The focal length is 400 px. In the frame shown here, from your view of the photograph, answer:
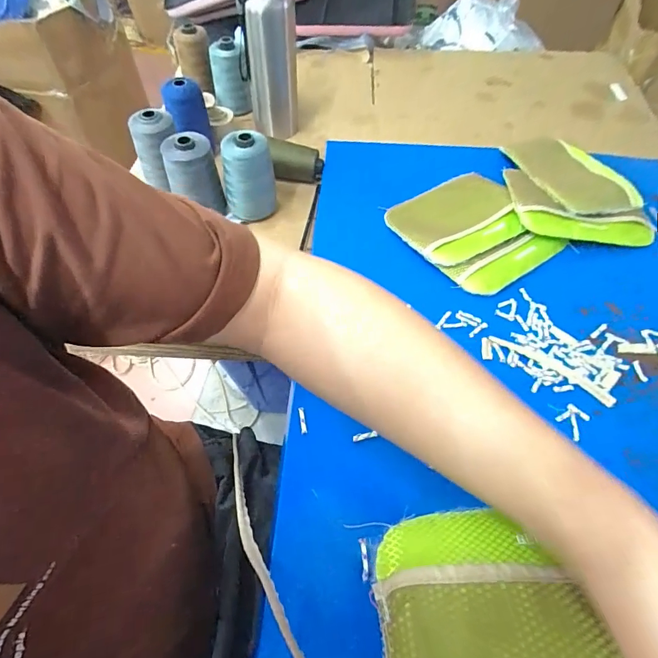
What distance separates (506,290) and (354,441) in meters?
0.280

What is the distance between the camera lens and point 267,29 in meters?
0.612

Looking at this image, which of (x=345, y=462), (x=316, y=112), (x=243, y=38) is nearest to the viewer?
(x=345, y=462)

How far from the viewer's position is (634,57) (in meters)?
1.083

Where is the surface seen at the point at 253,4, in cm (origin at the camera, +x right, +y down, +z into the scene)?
(-10.9, -46.4, 57.0)

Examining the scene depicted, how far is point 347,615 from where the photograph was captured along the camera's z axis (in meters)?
0.313

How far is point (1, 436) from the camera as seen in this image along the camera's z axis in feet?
0.608

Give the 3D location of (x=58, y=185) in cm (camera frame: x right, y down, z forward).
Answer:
(-12.0, -6.4, 17.4)

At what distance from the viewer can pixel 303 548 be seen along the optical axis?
13.81 inches

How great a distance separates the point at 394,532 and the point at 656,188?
27.98 inches

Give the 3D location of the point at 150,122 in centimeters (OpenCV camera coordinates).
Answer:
(-24.4, -28.1, 53.9)

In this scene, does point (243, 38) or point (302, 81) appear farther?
point (302, 81)

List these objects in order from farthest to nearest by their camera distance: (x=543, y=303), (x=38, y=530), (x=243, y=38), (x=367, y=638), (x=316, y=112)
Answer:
1. (x=316, y=112)
2. (x=243, y=38)
3. (x=543, y=303)
4. (x=367, y=638)
5. (x=38, y=530)

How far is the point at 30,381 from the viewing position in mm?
199

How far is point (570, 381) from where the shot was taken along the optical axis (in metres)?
0.439

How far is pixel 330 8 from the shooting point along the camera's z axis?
1.011 meters

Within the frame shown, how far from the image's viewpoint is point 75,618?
237 millimetres

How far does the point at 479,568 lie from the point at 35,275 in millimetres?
255

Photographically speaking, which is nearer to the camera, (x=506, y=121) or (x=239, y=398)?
(x=506, y=121)

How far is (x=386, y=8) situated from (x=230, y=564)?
1.303 metres

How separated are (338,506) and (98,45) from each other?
1808 millimetres

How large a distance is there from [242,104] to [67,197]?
68.1 centimetres

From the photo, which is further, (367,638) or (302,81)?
(302,81)
